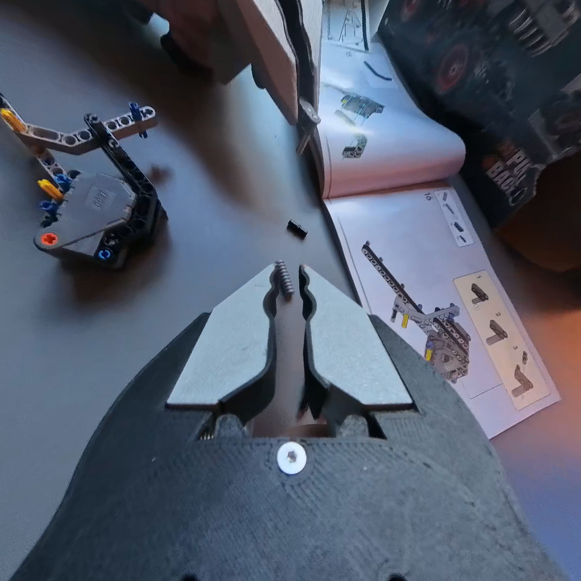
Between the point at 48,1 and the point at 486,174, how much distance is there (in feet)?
1.302

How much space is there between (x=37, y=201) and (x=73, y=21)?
0.569 ft

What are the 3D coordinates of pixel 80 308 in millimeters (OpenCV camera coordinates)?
(-123, 10, 143)

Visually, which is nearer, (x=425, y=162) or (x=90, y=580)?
(x=90, y=580)

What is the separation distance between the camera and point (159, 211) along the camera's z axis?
0.155 meters

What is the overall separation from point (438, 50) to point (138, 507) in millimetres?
351

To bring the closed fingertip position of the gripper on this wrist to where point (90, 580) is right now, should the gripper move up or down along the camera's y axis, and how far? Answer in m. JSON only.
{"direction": "down", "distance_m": 0.057}

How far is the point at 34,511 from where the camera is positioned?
11.5 cm

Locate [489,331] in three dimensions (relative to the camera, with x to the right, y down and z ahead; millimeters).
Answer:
(154, 32, 188)

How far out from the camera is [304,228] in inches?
7.30

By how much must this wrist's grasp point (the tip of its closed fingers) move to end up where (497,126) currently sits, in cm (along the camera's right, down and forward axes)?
(16.6, -11.8, 4.3)

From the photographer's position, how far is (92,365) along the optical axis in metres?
0.136

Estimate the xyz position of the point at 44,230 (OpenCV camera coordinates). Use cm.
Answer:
(-12.2, -3.0, 12.1)

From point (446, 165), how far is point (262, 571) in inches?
10.24

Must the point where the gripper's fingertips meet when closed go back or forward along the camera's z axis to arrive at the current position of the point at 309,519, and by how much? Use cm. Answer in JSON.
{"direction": "back", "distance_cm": 11.1}

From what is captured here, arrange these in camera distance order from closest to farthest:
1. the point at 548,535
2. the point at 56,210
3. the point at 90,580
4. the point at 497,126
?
the point at 90,580 → the point at 56,210 → the point at 548,535 → the point at 497,126

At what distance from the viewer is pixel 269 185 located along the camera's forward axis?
7.52 inches

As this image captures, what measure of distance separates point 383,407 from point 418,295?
143 mm

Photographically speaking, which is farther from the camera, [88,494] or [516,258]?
[516,258]

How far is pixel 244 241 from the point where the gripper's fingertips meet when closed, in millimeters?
44

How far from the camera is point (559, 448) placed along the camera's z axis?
172 millimetres

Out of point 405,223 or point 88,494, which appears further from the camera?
point 405,223

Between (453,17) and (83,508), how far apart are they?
1.173 ft

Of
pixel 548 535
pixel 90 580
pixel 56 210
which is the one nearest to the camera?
pixel 90 580

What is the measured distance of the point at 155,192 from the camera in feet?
0.463

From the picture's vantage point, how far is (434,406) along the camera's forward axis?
2.51 inches

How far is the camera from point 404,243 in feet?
0.639
